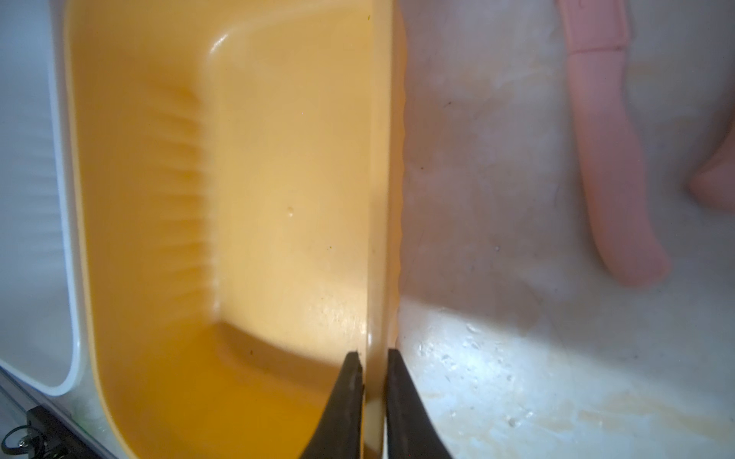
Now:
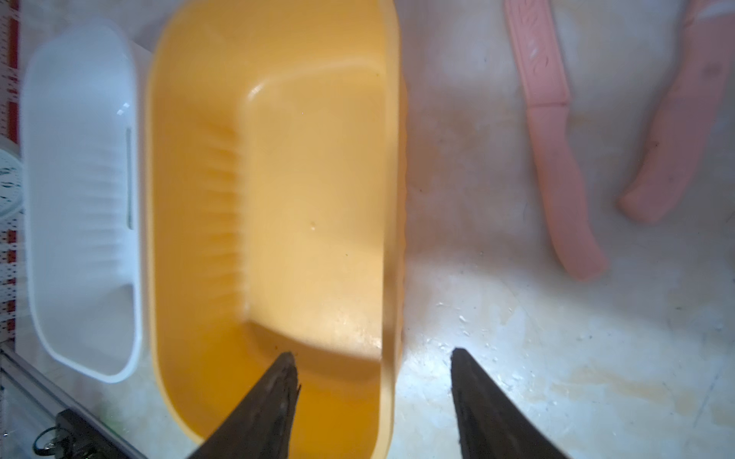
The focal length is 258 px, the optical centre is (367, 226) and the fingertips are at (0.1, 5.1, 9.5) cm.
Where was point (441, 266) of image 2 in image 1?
[446, 263]
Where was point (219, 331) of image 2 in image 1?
[184, 334]
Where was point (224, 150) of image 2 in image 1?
[182, 118]
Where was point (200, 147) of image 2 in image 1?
[149, 113]
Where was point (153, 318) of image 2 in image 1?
[92, 324]
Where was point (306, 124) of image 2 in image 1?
[281, 85]
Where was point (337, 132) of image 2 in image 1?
[319, 94]
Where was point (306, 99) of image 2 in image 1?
[280, 52]
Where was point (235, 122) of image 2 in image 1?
[195, 83]
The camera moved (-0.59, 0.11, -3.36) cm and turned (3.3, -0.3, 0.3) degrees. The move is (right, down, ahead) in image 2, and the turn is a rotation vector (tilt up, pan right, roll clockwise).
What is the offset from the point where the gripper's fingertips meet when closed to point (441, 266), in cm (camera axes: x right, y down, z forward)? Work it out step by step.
Same point in image 1: (446, 263)
Lens distortion: small
With the camera's turn undone = (446, 263) rotated by (-3.3, 0.3, -0.3) degrees = (449, 278)
Disparity in y = 278 − 266 = 12 px
Pixels from centre = 278 − 226 = 52 px
Depth = (focal length × move down − pixels from centre × move ahead) ÷ disparity = (258 × 0.11 − 52 × (-3.36)) ÷ 12 = (28.38 − (-174.72)) ÷ 12 = 203.1 ÷ 12 = 16.9 cm
Right of the camera = (x − centre x) × depth ÷ focal length = (441 − 367) × 16.9 ÷ 258 = 4.8 cm
Down from the camera = (y − centre y) × depth ÷ focal length = (266 − 226) × 16.9 ÷ 258 = 2.6 cm
From the fingertips = (right, down, depth) − fingertips = (4.8, 2.6, 16.9) − (0.1, 5.1, 9.5) = (4.7, -2.5, 7.4) cm
Between the fingers? no
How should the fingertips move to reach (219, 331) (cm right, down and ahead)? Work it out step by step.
Same point in image 1: (184, 334)
Lens distortion: small
With the camera's turn undone = (184, 334) rotated by (-3.3, 0.3, -0.3) degrees = (182, 352)
Disparity in x = 182 − 219 = -37 px
Pixels from centre = 182 − 367 = -185 px
Depth = (focal length × move right − pixels from centre × move ahead) ÷ disparity = (258 × (-0.59) − (-185) × (-3.36)) ÷ (-37) = (-152.22 − 621.6) ÷ (-37) = -773.82 ÷ (-37) = 20.9 cm
Right of the camera ≈ -12.0 cm
Down from the camera ≈ 7.9 cm
From the fingertips = (right, down, depth) − fingertips = (-12.0, 7.9, 20.9) − (0.1, 5.1, 9.5) = (-12.1, 2.8, 11.4) cm
Between the fingers? no
